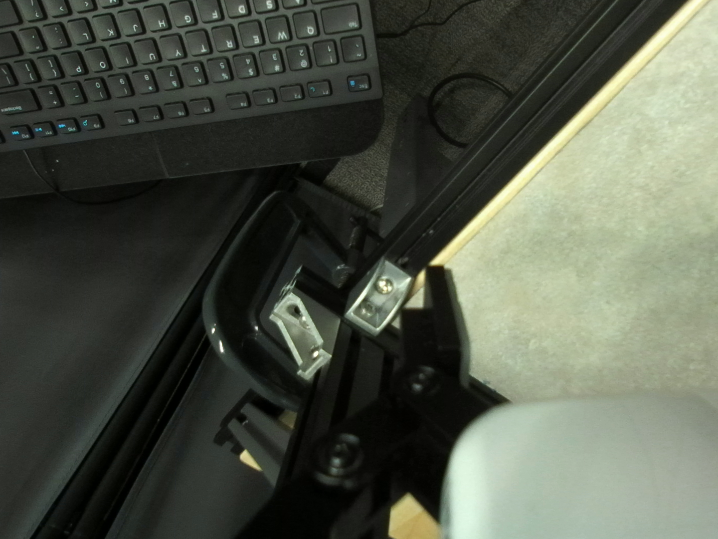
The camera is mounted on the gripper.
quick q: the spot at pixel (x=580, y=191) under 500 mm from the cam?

yes

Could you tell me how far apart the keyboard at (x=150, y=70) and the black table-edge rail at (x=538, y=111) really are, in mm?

Somewhere around 287 mm.

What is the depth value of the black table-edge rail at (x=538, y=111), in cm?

That's 21.7 cm.

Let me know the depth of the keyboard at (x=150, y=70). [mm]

I'd estimate 384 mm.

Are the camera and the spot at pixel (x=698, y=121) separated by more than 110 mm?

yes

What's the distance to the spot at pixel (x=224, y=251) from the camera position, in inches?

Approximately 33.4 in.

